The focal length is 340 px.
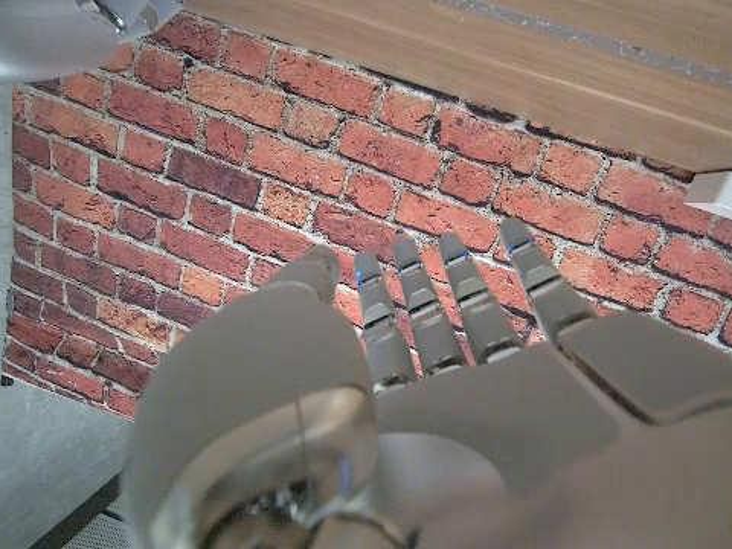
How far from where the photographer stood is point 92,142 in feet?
2.34

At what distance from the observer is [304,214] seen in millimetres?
647

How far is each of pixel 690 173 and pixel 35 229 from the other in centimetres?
124.7

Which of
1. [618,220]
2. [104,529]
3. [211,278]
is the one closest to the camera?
[618,220]

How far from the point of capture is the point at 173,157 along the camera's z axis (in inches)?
26.96

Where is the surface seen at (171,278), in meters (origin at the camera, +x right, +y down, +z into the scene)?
(-0.398, 0.009, 0.742)

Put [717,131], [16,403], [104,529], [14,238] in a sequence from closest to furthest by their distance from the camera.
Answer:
[717,131] < [14,238] < [16,403] < [104,529]

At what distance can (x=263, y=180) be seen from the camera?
0.65 m

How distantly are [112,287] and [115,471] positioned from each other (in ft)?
3.69

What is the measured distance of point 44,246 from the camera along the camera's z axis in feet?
2.62

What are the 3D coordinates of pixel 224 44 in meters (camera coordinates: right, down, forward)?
(-0.242, -0.366, 0.626)

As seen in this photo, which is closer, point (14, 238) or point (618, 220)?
point (618, 220)

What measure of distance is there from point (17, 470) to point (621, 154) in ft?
5.62

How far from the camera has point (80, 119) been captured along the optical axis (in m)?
0.71

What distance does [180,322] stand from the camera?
764 mm

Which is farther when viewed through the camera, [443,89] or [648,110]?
[443,89]

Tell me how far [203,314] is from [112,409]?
14.06 inches

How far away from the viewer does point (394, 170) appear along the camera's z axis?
597 millimetres

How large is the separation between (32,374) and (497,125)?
1165mm

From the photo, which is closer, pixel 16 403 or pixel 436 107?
pixel 436 107

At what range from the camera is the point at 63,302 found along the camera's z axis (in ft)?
2.71

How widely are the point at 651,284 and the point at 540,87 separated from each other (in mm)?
375

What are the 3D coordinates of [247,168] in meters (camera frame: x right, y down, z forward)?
(-0.215, -0.179, 0.656)
